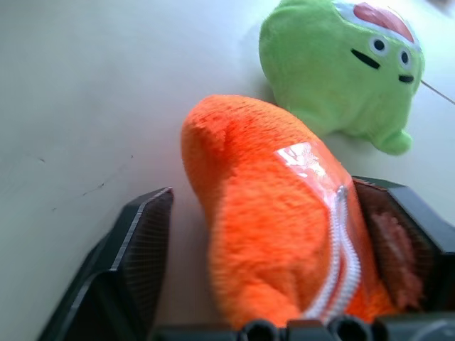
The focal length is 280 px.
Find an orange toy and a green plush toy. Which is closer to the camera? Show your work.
Orange toy: at (291, 249), depth ≈ 6.5 cm
Green plush toy: at (343, 62), depth ≈ 13.0 cm
Comparison: 6.5 < 13.0
Closer to the camera: orange toy
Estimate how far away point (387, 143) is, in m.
0.14
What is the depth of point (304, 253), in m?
0.07
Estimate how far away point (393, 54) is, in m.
0.13
